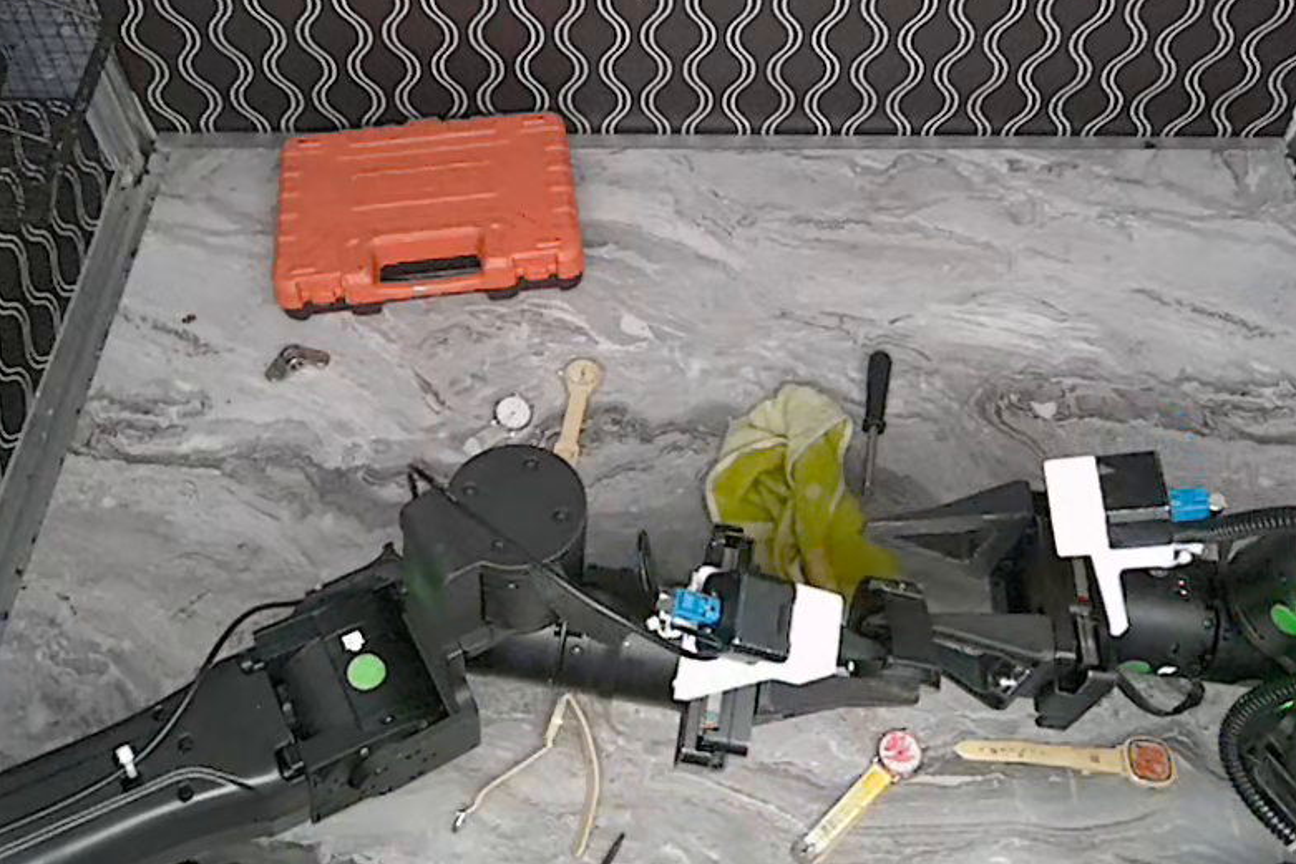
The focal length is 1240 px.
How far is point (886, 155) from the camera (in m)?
1.23
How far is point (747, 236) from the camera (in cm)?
116.2
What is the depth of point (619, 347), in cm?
108.3
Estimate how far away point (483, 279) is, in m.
1.07
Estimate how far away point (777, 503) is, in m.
0.96
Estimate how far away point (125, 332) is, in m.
1.09
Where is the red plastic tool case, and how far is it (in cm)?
(483, 208), 111.7 cm
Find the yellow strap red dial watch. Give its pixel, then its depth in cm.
(898, 753), 85.7 cm
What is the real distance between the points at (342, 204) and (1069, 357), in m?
0.66
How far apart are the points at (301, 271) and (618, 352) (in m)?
0.28
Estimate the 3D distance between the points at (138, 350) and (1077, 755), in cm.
81.8
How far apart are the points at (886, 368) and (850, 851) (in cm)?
38.8
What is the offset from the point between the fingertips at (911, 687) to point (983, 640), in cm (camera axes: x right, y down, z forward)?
2.8, -2.5, -1.4
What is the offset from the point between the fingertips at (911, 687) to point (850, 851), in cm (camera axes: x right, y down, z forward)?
1.5, 20.0, 27.1
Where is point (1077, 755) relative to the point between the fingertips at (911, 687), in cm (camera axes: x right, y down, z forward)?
17.8, 15.0, 30.7
